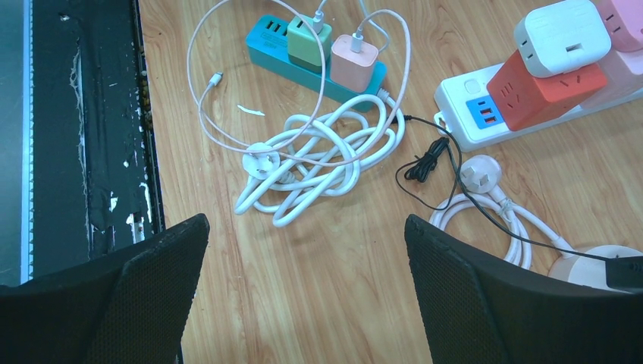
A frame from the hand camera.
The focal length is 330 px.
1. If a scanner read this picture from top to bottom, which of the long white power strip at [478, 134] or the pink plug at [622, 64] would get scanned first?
the pink plug
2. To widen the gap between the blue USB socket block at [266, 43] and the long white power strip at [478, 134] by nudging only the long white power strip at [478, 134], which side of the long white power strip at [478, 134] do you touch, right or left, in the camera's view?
left
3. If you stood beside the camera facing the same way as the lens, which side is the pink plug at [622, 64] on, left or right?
right
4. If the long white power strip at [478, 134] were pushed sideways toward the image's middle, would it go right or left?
left
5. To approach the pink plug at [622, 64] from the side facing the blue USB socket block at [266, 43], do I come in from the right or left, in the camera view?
left
